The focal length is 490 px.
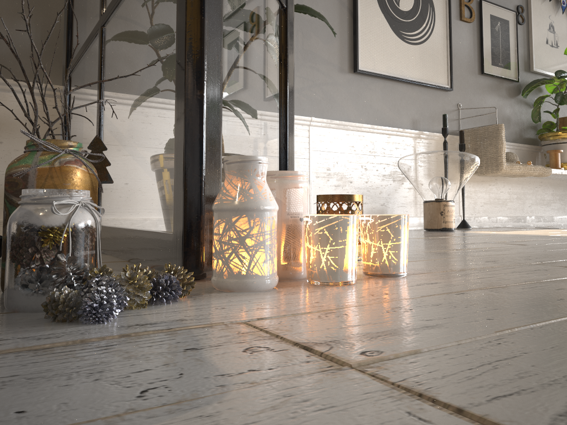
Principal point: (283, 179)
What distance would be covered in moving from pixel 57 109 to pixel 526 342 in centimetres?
58

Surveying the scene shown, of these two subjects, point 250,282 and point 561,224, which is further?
point 561,224

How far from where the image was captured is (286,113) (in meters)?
1.28

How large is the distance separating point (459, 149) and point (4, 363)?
3033mm

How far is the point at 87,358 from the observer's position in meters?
0.34

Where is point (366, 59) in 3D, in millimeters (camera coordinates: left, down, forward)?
(-473, -680, 2783)

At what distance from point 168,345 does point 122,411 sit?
0.12 metres

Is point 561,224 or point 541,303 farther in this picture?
point 561,224

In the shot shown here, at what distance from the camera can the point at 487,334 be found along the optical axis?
412 millimetres

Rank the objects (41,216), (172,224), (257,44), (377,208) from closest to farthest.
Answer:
(41,216) < (172,224) < (257,44) < (377,208)

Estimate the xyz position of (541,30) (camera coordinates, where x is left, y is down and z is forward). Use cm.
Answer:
(-198, -115, 377)

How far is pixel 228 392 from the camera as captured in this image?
0.28 meters

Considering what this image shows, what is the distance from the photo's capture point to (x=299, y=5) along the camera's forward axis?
172 cm

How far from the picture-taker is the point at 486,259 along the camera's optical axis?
107 cm

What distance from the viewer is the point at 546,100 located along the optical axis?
3.79m

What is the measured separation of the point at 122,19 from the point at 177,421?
112 cm

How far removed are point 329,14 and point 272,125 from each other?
67.8 inches

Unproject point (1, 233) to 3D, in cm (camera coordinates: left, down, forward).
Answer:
(103, 20, 178)

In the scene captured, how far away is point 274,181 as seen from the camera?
2.43 feet

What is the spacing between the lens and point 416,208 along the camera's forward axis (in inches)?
116

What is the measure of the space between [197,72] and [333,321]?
44cm

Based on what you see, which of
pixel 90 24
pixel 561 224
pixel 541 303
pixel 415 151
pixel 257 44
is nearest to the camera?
pixel 541 303

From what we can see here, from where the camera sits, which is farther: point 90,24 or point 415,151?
point 415,151
